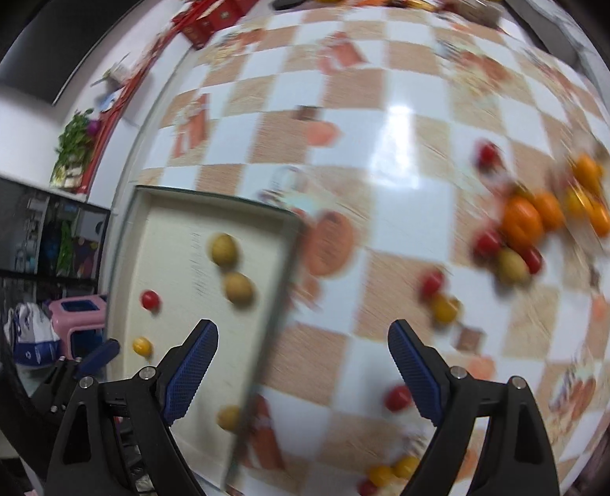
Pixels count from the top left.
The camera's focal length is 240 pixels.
The 3D distance between the point at (201, 65) and the checkered tablecloth @ (410, 147) comes to 0.350 metres.
The distance between the lens and the point at (225, 197) is 0.180 metres.
In this photo, of the checkered tablecloth @ (410, 147) and the point at (431, 345), the more distant one is the checkered tablecloth @ (410, 147).
Measured in 3D, the distance from the point at (460, 316) to the point at (225, 197) is 0.201 metres.
The depth at the point at (201, 65) is 0.283 metres.
The nearer to the camera, of the point at (460, 316) and the point at (350, 74), is the point at (460, 316).
